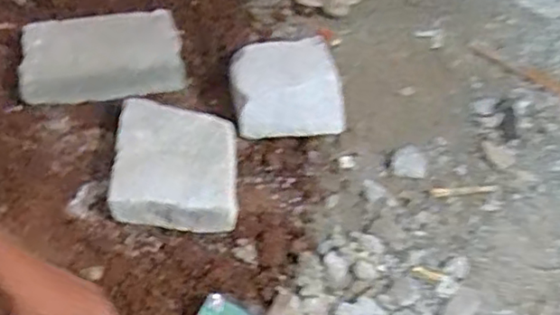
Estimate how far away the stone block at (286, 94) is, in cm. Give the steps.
Opposite edges: (229, 86), (342, 86)
Physical size ≈ 22.3 cm
Apparent size = 342 - 229 = 113 px
Focal length ≈ 630 px
Depth = focal length * physical size / apparent size = 630 * 22.3 / 113 = 124.3 cm
